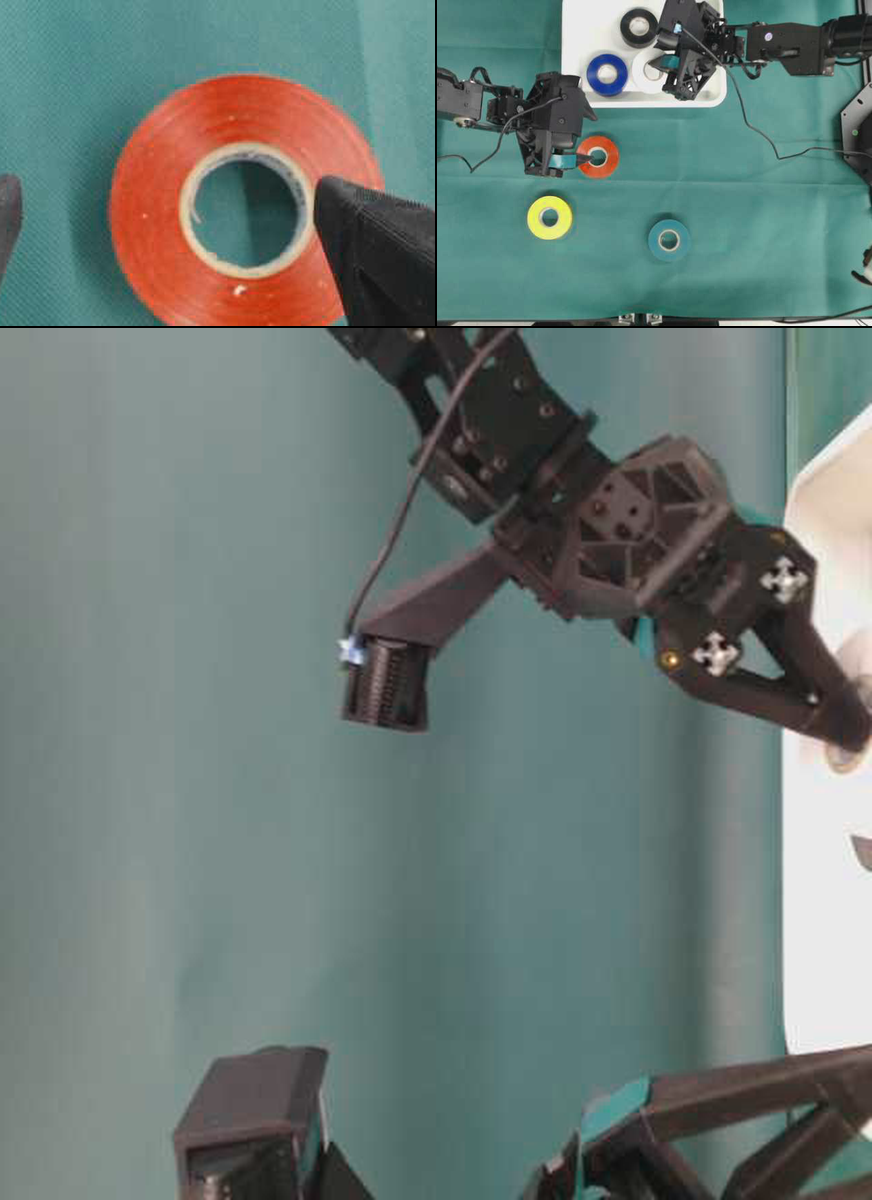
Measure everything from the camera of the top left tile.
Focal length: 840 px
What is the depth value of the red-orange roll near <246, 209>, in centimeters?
It's roughly 24.5 cm from the lens.
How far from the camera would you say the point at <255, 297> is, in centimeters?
22.4 cm.
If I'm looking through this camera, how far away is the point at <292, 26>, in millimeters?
Somewhere near 254 mm.
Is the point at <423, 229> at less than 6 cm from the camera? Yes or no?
No
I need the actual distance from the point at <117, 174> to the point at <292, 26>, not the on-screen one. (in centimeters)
Best guess: 7.2 cm.
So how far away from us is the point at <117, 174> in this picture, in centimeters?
Estimated at 22.6 cm.
